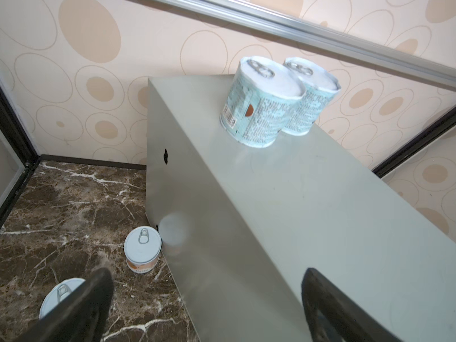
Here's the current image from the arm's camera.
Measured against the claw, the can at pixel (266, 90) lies right.
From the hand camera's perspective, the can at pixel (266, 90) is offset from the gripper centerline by 0.071 metres up.
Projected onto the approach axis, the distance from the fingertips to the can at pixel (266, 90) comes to 0.125 metres.
